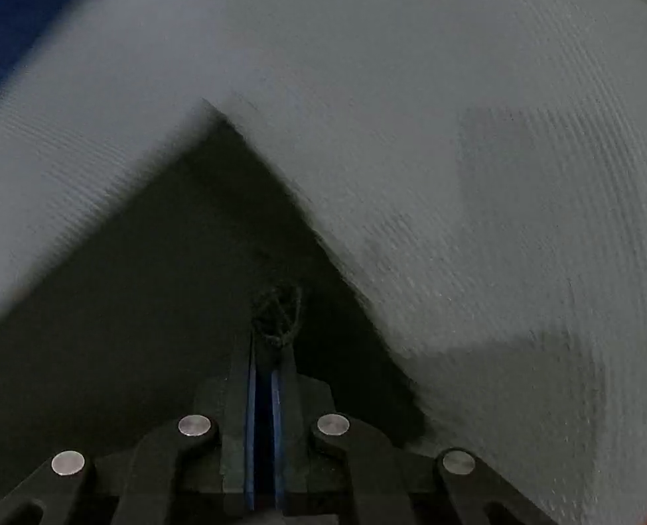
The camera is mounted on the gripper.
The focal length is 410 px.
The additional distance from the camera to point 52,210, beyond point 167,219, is 3 centimeters.
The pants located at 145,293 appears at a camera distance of 19 centimeters.
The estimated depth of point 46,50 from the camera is 31 centimeters.
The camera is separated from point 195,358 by 18 centimeters.
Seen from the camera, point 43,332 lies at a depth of 21 centimeters.
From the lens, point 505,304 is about 15 centimeters away.
